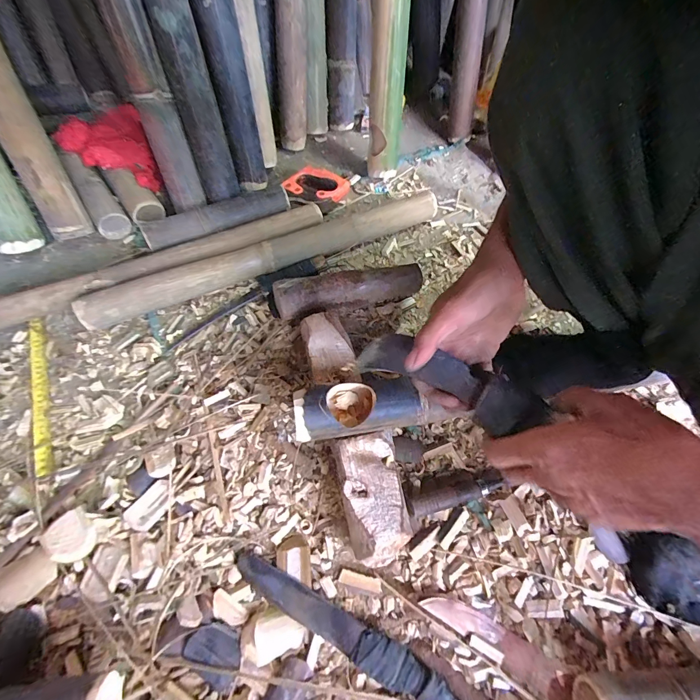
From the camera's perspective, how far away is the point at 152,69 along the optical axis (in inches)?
20.59

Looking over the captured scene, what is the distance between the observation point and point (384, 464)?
442mm

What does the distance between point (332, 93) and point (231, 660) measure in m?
1.032

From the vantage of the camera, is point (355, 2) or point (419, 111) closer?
point (355, 2)

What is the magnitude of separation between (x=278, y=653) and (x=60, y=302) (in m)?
0.565

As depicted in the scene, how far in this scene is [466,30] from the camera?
74.5 cm

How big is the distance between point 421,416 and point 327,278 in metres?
0.271

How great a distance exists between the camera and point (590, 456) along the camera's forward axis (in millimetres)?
239

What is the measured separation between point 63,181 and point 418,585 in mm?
802

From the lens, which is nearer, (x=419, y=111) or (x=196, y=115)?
(x=196, y=115)

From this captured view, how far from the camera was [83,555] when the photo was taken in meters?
0.393

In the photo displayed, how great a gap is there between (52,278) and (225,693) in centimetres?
66.9

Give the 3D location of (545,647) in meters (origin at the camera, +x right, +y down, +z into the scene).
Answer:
(0.218, 0.333, 0.385)

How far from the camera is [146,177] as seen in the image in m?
0.655

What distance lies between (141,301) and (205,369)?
14.4 centimetres

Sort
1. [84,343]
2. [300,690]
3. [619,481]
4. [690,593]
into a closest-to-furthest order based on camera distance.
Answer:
[619,481] → [300,690] → [690,593] → [84,343]

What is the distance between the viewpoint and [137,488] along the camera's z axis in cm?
43.0

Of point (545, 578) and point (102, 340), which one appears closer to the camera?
point (545, 578)

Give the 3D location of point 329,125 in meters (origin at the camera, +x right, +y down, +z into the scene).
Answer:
(-0.050, -0.556, 0.853)

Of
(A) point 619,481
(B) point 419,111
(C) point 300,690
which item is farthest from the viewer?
(B) point 419,111

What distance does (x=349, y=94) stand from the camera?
2.756 ft

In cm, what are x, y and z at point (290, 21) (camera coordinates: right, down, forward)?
(-11.4, -63.3, 66.3)

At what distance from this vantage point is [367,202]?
754 mm
